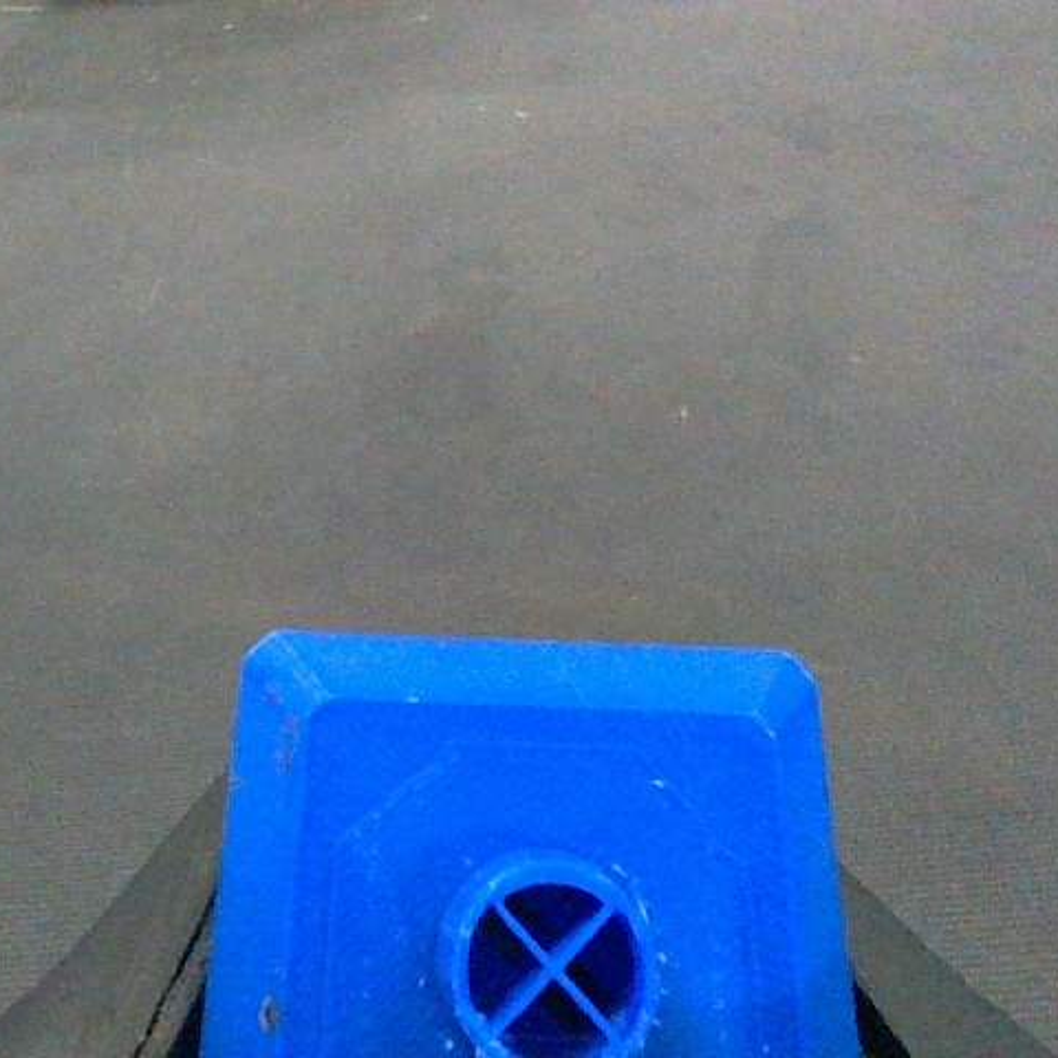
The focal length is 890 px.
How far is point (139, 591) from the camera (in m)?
0.399
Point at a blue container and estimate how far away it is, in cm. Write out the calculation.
Pixel: (503, 849)
Endpoints: (225, 845), (829, 845)
Apparent size = 829 − 225 = 604 px
Actual size ≈ 4.5 cm
Distance from the camera = focal length × actual size ÷ apparent size = 890 × 4.5 ÷ 604 = 6.6 cm
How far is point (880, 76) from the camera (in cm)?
75.1
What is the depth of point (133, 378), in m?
0.523
